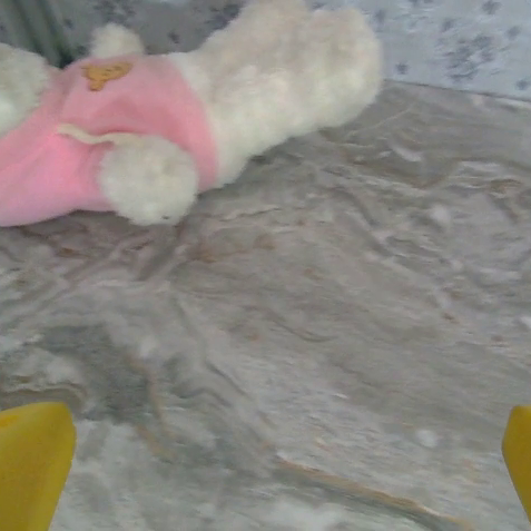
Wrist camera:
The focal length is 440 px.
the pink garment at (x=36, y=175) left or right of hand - Left.
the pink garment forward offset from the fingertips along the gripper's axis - 19 cm.
